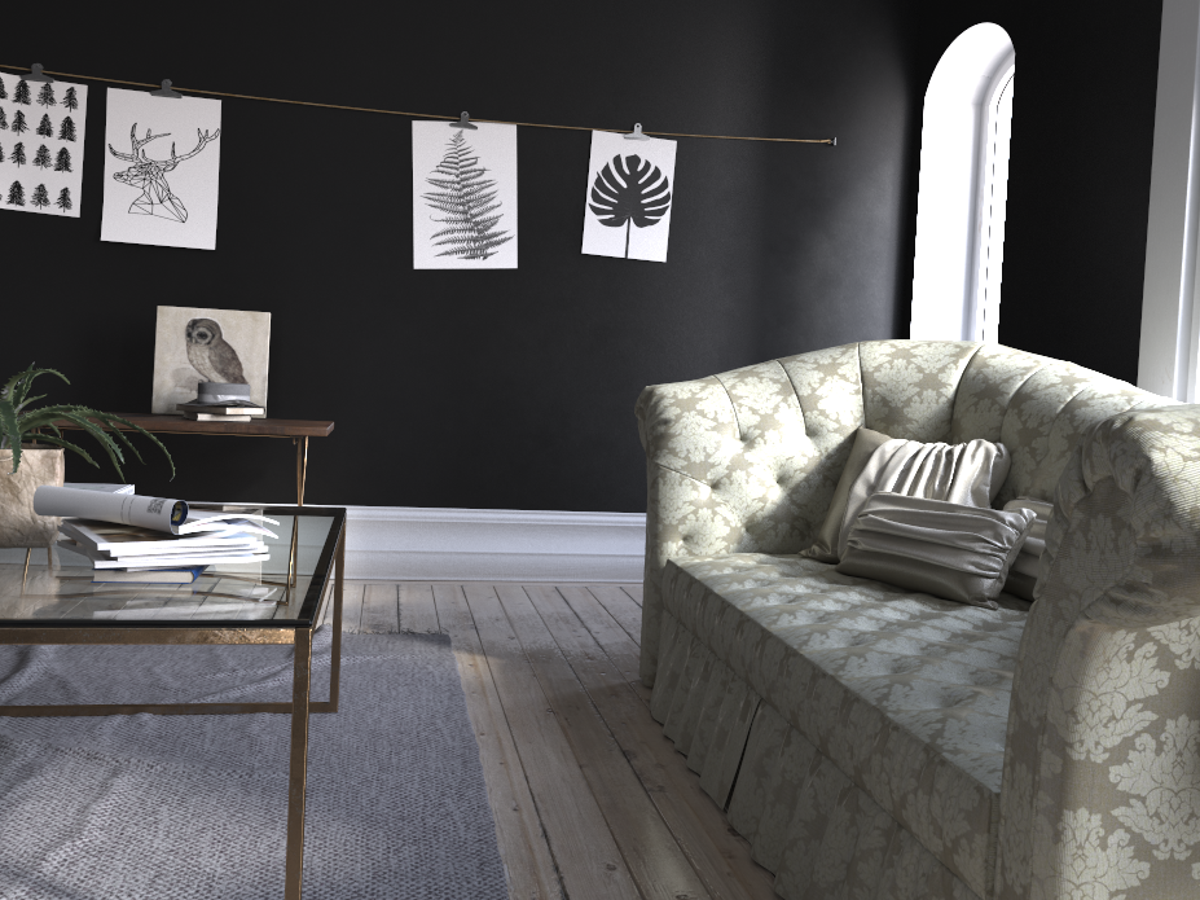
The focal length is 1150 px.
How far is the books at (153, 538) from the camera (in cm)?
203.9
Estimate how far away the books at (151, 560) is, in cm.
209.3
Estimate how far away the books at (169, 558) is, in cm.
205.3
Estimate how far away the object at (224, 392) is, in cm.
446.7
